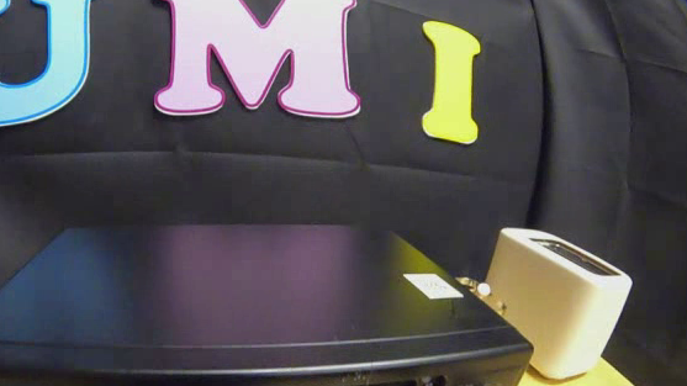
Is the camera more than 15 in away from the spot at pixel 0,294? No.
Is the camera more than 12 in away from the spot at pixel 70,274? No.
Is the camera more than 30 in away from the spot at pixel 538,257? No.
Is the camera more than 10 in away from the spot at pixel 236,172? Yes.
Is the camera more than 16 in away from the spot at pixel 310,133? Yes.
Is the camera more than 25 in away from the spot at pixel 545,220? Yes.
